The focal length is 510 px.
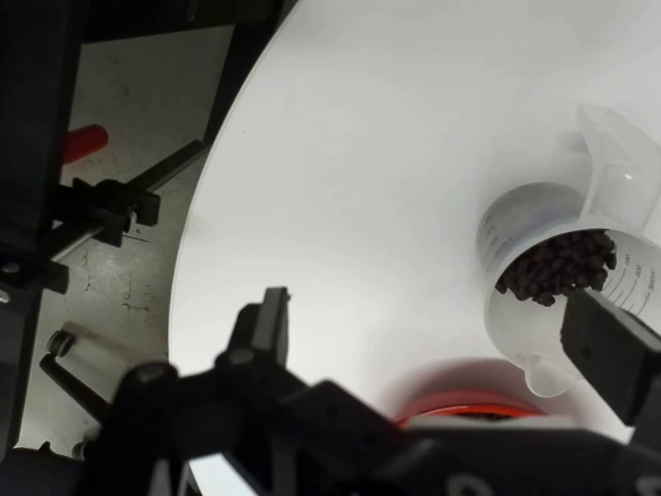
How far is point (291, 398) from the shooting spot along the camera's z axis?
0.097 meters

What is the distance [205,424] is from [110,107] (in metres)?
1.221

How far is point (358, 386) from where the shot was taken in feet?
1.300

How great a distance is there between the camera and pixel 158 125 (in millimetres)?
1178

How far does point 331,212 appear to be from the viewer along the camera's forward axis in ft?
1.086

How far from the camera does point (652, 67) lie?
0.271m

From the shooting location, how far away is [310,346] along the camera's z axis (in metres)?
0.383

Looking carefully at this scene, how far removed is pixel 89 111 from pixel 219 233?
3.344 feet

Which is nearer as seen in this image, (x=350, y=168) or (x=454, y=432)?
(x=454, y=432)

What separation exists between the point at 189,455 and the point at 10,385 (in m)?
0.290

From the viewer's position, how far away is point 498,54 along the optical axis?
27.6cm

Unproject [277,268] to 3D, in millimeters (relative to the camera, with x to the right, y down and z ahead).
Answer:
(-38, 14, 355)

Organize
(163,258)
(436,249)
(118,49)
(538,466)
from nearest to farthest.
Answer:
1. (538,466)
2. (436,249)
3. (118,49)
4. (163,258)

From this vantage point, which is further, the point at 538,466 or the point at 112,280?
the point at 112,280

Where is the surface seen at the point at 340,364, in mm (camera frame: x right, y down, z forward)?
(8, 89, 388)

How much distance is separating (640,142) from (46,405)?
186.0 cm

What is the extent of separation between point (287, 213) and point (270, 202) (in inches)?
0.53

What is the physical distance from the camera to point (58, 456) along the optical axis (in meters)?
1.067

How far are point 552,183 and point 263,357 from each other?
0.249 m

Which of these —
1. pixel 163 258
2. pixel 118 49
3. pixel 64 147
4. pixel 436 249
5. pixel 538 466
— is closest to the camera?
pixel 538 466

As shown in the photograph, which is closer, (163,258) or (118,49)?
(118,49)

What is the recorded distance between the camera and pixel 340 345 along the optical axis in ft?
1.246

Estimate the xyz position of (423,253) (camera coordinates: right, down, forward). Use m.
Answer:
(0.062, 0.004, 0.337)
